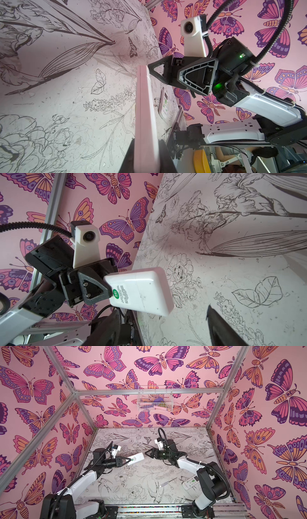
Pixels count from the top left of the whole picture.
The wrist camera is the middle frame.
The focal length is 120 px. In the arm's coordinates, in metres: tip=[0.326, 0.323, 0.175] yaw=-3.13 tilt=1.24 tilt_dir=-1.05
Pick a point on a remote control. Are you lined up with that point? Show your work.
Remote control: at (139, 290)
Spot straight below the gripper: (249, 316)
Gap right in the picture ≈ -0.052 m
Gap up in the picture ≈ 0.028 m
Picture right, in the arm's axes = (cos(yaw), sin(yaw)) = (cos(-3.13), sin(-3.13)) = (-1.000, -0.012)
Picture up, in the arm's axes = (-sin(yaw), cos(yaw)) = (0.012, -1.000)
Move = gap right × picture right + gap up × picture up = -0.052 × (-1.000, -0.012) + 0.028 × (0.012, -1.000) = (0.052, -0.027) m
Target = tip + move = (0.326, 0.323) + (0.052, -0.027) = (0.378, 0.296) m
Distance to move = √(0.052² + (-0.027)²) = 0.059 m
Lined up (within 0.02 m)? 0.059 ≥ 0.02, so no
